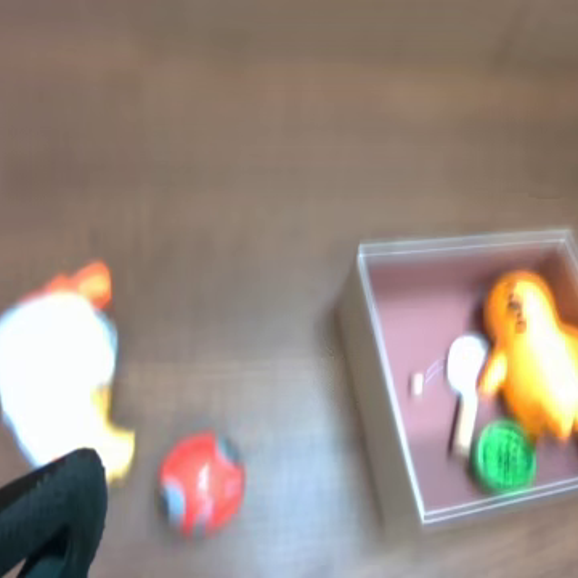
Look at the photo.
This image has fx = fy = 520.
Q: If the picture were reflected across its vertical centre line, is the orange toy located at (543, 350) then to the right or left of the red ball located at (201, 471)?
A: Left
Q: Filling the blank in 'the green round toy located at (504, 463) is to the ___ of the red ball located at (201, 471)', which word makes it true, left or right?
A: Right
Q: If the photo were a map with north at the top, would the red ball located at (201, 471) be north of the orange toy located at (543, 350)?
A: No
